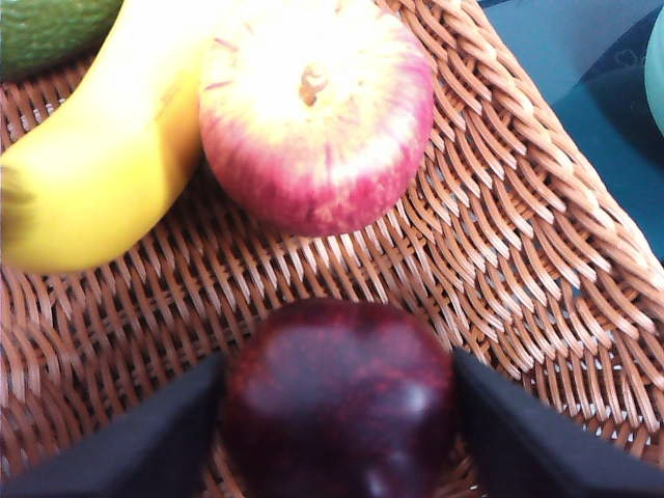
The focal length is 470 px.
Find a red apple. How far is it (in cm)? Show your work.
Position in the image: (316, 115)
Endpoints: (200, 118), (433, 118)
Apparent size = 433 - 200 = 233 px
True size ≈ 6.2 cm
Distance = focal length * true size / apparent size = 470 * 6.2 / 233 = 12.5 cm
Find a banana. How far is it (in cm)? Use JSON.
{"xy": [105, 167], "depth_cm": 11.9}
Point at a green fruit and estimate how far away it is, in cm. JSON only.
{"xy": [52, 25], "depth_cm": 15.8}
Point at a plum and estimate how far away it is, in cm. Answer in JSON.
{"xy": [337, 398], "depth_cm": 9.9}
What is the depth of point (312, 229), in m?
0.130
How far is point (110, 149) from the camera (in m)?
0.123
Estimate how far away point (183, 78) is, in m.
0.142
